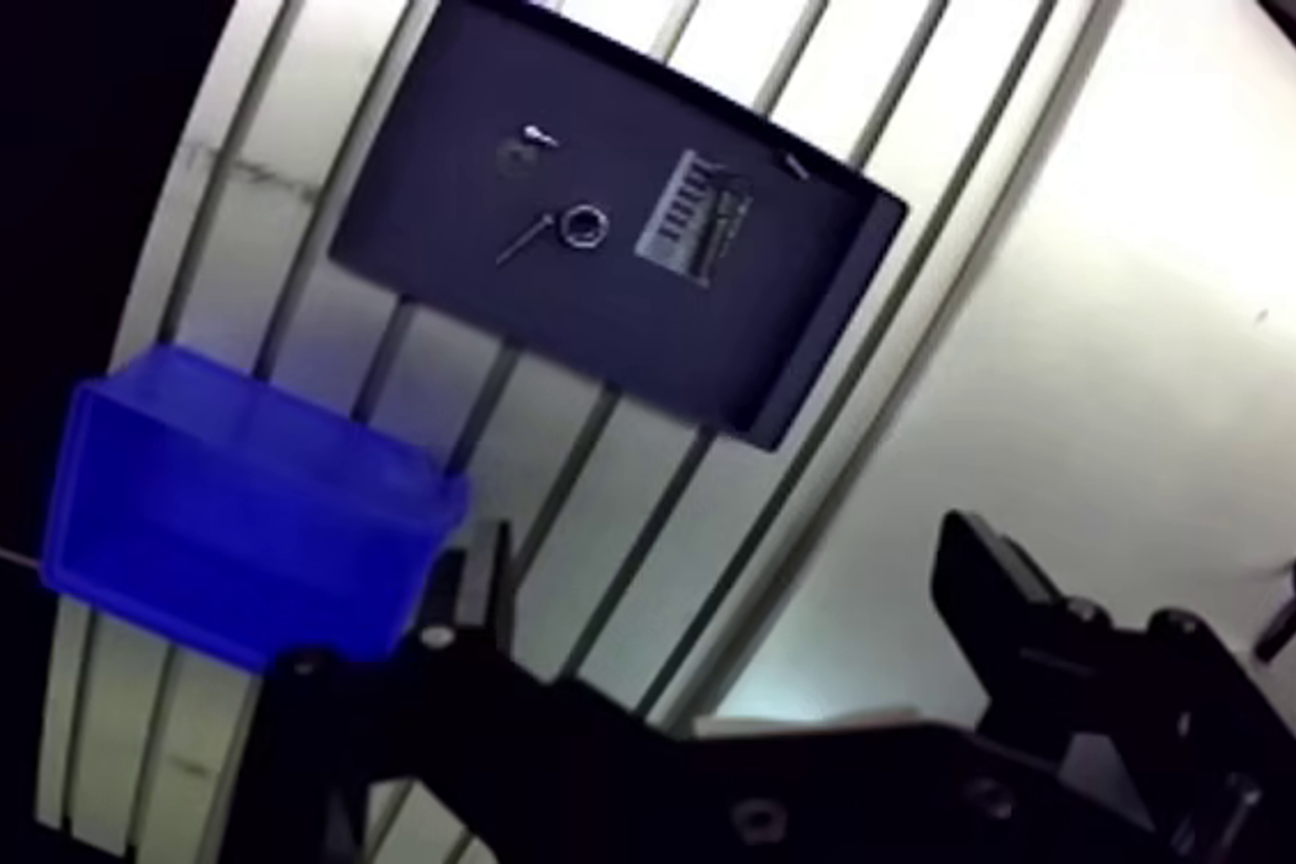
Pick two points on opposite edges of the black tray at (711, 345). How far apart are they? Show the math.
Real size ≈ 21.0 cm
Edge pixels: (391, 113), (845, 325)
Apparent size = √((845 − 391)² + (325 − 113)²) = 501 px
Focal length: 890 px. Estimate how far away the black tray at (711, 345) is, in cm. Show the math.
Distance from the camera = focal length × real size ÷ apparent size = 890 × 21.0 ÷ 501 = 37.3 cm
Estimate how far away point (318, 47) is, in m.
0.331
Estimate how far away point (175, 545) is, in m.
0.400
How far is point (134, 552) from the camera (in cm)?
38.0
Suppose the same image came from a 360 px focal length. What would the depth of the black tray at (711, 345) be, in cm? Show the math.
Distance from the camera = focal length × real size ÷ apparent size = 360 × 21.0 ÷ 501 = 15.1 cm
